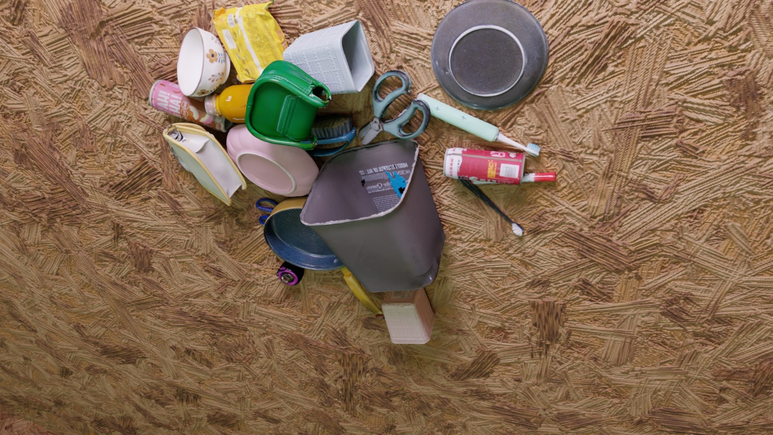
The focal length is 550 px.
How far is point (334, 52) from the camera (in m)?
0.83
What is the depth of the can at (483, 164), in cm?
94.6
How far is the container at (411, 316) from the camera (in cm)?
121.5
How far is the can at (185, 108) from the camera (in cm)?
102.3
